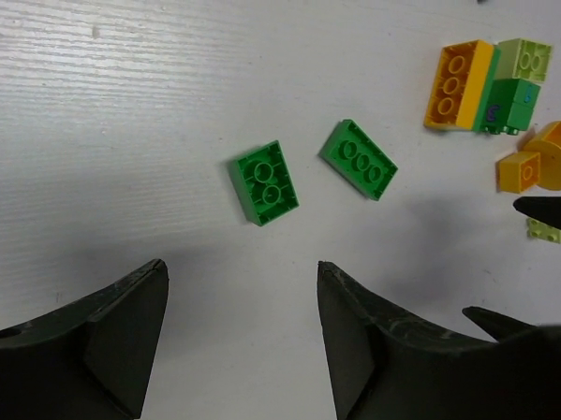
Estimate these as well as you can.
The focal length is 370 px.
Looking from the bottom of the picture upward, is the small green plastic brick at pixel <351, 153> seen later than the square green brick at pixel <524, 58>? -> no
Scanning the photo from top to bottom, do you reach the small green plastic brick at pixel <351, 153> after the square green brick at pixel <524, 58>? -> yes
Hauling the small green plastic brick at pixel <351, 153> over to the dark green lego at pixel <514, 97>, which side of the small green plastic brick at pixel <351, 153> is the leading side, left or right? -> right
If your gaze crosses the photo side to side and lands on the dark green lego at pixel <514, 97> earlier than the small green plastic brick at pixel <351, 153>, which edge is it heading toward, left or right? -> left
